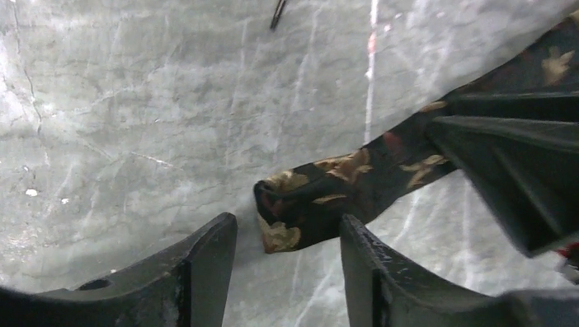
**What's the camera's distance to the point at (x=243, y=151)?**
16.5 centimeters

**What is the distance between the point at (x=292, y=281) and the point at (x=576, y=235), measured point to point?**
12.8 centimeters

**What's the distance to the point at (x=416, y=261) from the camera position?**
21.7 centimeters

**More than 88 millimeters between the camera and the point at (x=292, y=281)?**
yes

